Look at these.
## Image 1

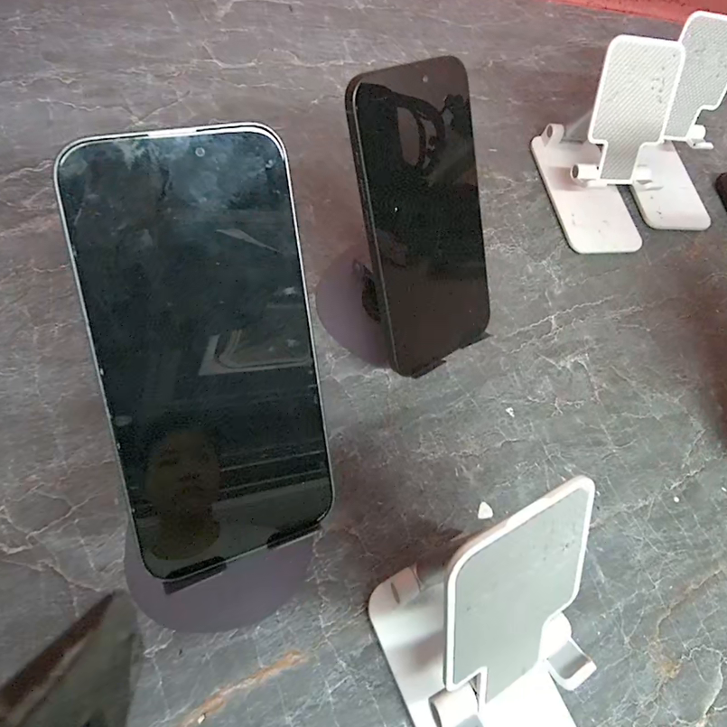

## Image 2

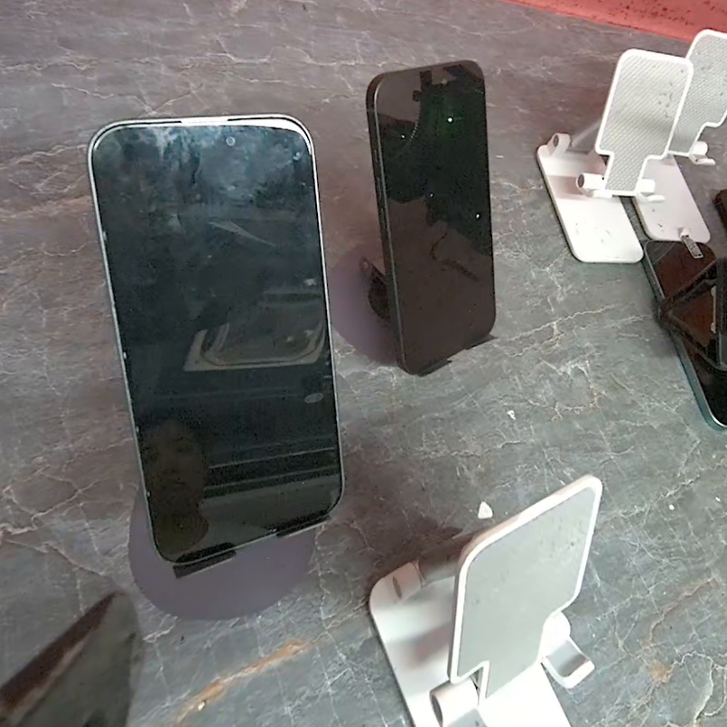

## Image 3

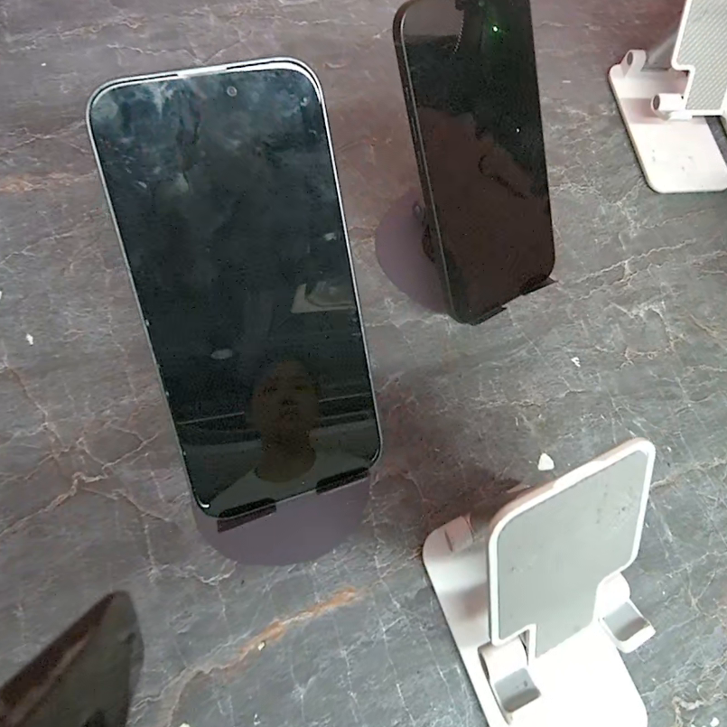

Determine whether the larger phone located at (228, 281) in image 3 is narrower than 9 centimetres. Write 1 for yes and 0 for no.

1

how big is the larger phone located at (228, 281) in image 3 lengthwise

Lengthwise, the larger phone located at (228, 281) in image 3 comes in at around 14.5 centimetres.

